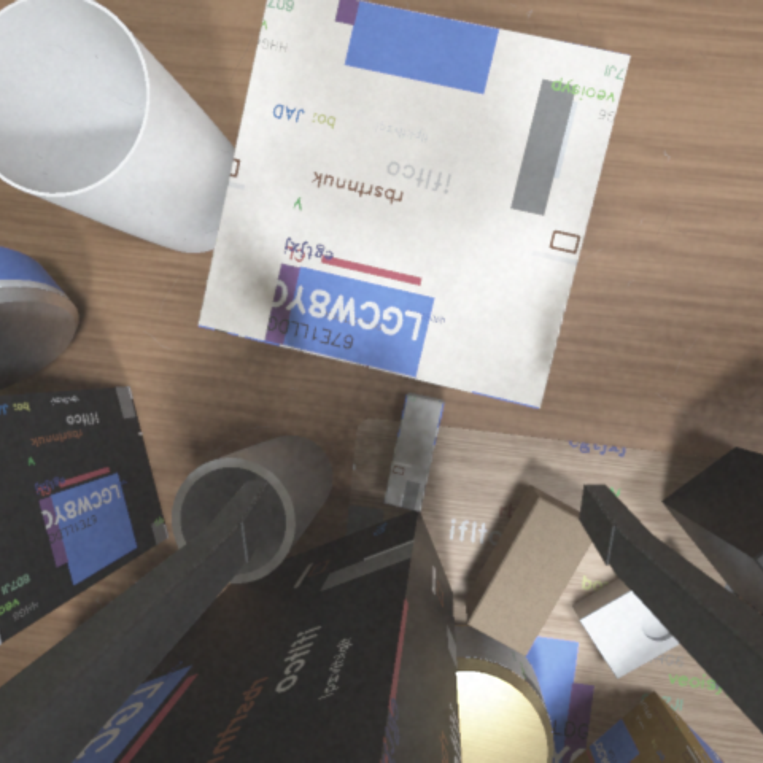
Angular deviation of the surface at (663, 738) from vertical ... 0 degrees
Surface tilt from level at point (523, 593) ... 0 degrees
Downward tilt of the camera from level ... 82 degrees
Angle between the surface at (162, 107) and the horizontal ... 90 degrees
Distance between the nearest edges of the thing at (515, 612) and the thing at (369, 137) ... 0.05 m
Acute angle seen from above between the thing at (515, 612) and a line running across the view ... 62 degrees
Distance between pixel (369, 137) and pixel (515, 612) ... 0.24 m
